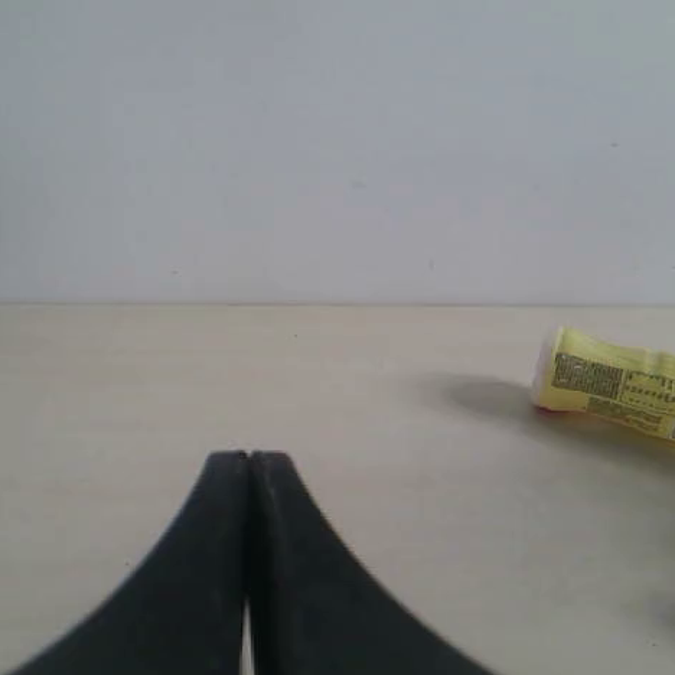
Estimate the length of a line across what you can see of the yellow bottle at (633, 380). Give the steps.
Actual size ≈ 5.8 cm
Edges: (620, 425), (643, 349)
Size in the image = √((643 - 620)² + (425 - 349)²) = 79 px
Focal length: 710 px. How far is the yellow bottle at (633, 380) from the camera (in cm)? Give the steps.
Depth = focal length · actual size / size in the image = 710 · 5.8 / 79 = 52.1 cm
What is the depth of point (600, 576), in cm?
39.2
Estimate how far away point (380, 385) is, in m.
0.579
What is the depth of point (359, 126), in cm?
64.1
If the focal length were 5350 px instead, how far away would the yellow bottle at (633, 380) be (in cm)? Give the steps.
Depth = focal length · actual size / size in the image = 5350 · 5.8 / 79 = 392.8 cm
